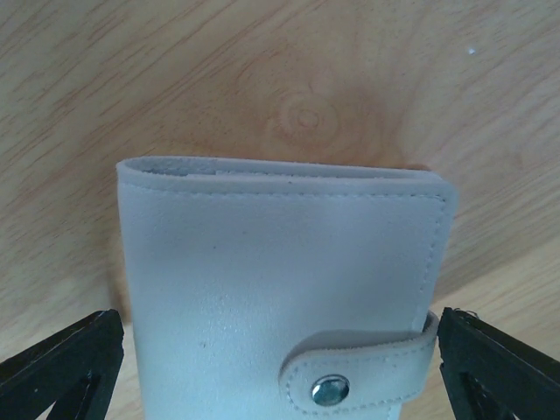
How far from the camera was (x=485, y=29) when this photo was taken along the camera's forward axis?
0.078 metres

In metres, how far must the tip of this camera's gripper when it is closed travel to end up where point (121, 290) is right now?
0.046

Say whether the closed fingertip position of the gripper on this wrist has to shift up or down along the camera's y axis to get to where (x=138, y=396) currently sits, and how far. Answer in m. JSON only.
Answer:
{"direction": "down", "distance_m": 0.029}

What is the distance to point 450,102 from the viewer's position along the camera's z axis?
8.3 centimetres

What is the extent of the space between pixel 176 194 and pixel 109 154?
0.028 m

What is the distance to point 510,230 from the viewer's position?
3.86 inches

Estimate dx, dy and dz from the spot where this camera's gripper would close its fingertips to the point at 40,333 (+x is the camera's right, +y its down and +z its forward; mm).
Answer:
(-70, 3, 5)

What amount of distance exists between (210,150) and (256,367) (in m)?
0.053

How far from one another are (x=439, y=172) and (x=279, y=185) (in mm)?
47

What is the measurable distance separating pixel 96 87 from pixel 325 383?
8.7 centimetres

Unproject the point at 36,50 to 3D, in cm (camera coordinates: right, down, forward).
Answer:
(-5.2, -3.4, 7.3)

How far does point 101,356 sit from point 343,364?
6.0 centimetres

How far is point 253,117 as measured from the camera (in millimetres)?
82

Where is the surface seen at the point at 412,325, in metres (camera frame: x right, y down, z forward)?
(0.034, 0.030, 0.086)

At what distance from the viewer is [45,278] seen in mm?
93

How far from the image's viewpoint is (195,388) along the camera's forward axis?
82 millimetres

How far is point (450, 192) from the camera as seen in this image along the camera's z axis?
0.075 m

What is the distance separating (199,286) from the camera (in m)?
0.074

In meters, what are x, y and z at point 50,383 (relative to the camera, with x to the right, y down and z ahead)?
(-0.045, 0.035, 0.067)

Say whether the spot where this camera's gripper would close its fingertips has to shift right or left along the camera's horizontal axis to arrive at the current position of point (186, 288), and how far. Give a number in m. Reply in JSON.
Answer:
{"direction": "left", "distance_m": 0.020}

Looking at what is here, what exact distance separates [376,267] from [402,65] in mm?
47

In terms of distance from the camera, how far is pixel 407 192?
0.074 meters
